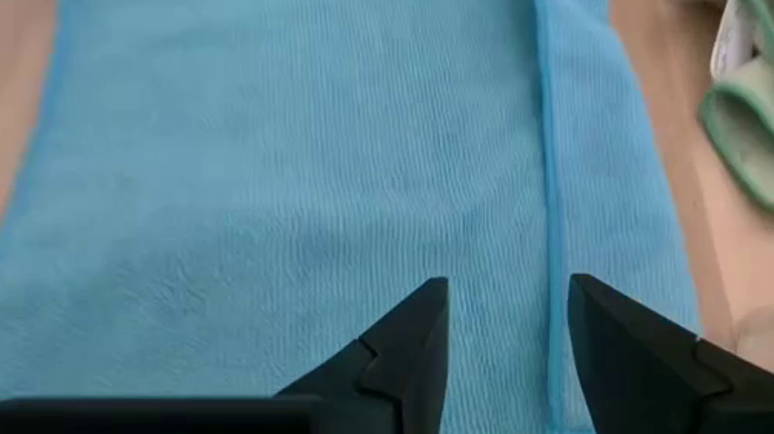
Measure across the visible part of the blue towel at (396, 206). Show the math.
Actual span ≈ 23.4 cm
Edges: (11, 206), (671, 206)
Span in the image = 671 − 11 = 660 px
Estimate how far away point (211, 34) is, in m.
0.21
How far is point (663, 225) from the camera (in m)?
0.19
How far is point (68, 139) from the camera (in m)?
0.17
